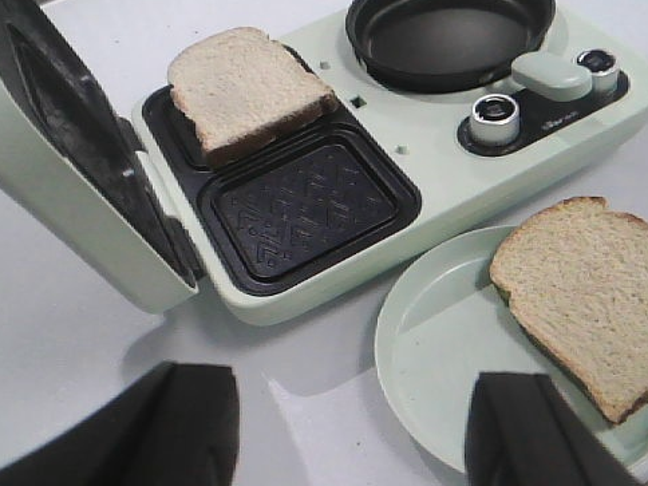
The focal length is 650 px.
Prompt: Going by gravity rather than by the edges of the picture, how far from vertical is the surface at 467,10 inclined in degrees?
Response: Approx. 87°.

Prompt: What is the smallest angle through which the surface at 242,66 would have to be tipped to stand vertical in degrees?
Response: Approx. 89°.

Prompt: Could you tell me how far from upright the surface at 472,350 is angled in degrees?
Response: Approx. 85°.

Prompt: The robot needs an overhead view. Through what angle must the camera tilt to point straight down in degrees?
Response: Approx. 41°.

